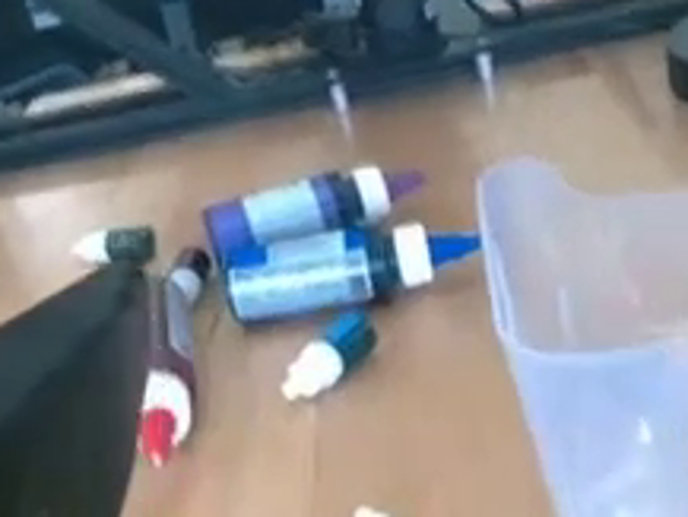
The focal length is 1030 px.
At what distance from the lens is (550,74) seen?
0.71 metres

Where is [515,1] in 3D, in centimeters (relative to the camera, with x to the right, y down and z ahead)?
(12.9, -19.4, 76.3)

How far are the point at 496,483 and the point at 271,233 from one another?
0.20 metres

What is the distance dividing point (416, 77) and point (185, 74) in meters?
0.18

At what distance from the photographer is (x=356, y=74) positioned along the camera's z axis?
2.452 ft

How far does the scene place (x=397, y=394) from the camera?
0.42m

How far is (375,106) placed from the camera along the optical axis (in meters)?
0.73

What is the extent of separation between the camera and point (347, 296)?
18.43 inches

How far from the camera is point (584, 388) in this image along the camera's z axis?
0.27 m

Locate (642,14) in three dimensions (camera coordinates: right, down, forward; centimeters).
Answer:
(21.5, -17.6, 73.0)

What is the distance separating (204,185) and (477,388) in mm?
316

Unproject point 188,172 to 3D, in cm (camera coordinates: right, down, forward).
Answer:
(-10.6, -5.9, 69.9)

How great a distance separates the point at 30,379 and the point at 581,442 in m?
0.23

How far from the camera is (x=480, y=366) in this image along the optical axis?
0.42 meters

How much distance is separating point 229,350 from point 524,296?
148 mm

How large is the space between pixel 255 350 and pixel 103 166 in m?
0.33

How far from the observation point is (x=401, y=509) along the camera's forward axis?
360mm

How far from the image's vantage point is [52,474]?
7.8cm
